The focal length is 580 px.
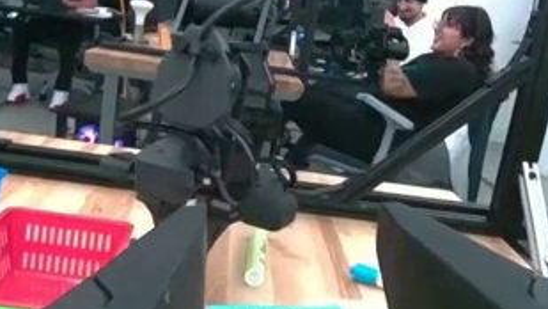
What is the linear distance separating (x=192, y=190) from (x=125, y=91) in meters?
1.75

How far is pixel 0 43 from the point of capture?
155.25 inches

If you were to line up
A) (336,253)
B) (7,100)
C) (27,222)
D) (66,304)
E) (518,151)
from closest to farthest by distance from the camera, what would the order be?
(66,304) → (27,222) → (336,253) → (518,151) → (7,100)

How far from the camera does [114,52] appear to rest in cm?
201.0

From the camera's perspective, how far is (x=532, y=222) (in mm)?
726

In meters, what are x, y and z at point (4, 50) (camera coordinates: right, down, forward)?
(-1.917, -0.737, 3.954)

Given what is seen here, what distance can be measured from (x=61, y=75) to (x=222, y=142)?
3.38 m

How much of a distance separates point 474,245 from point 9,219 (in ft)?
1.60

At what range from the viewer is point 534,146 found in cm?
75.3

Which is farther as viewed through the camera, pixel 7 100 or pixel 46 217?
pixel 7 100

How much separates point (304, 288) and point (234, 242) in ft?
0.36

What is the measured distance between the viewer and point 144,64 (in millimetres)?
1967

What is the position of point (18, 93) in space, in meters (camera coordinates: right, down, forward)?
(-1.684, -0.403, 3.683)

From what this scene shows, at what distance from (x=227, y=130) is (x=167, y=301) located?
1.298ft

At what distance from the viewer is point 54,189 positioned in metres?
0.71

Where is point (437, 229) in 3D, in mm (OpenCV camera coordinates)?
(26, 12, 94)

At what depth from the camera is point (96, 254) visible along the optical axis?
50.4 centimetres

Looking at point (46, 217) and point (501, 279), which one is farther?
point (46, 217)

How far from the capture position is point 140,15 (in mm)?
2247

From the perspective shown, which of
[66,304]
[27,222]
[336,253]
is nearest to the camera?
[66,304]

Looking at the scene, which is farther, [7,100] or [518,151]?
[7,100]

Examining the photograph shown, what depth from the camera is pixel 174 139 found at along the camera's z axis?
1.541 ft

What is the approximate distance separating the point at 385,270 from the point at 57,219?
0.45 metres
